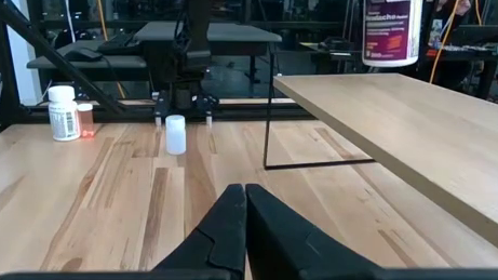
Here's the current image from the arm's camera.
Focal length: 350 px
(1) how far ahead along the gripper direction is the magenta label at (387, 5)
Roughly is fine. Tell me briefly.
Solution: Roughly 36 centimeters ahead of the tips.
(2) I need to center on the magenta label at (387, 5). Shift left or right? Tell me briefly.
Solution: Looks like right.
(3) Robot, how far up or down in your own frame do you need to shift to line up with the magenta label at (387, 5)? Roughly is fine. Tell me briefly.
Solution: 6 centimeters up in the wrist view.
